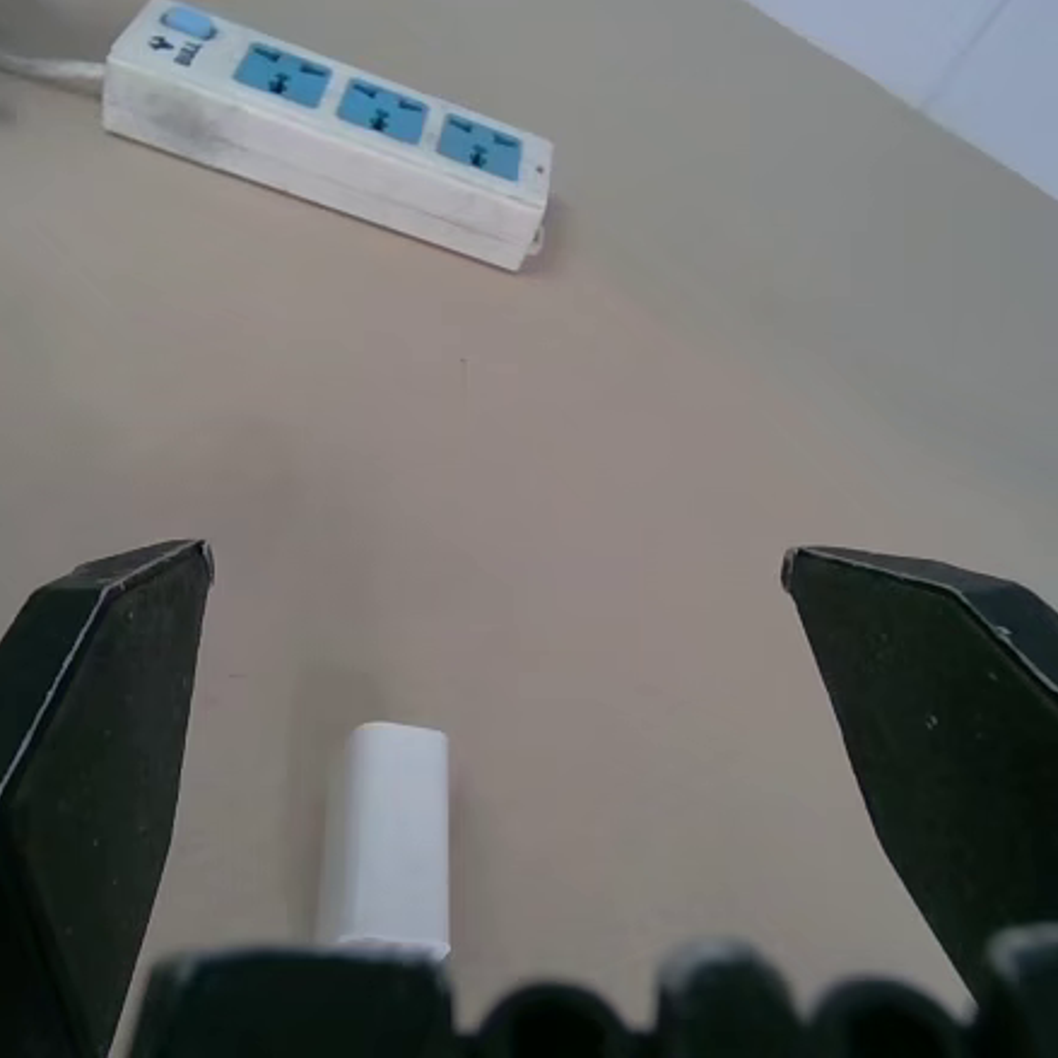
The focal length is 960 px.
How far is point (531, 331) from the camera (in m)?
0.364
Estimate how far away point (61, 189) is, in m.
0.327
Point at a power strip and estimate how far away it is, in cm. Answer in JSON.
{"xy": [213, 92], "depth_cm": 33.5}
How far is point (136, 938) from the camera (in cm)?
7.7
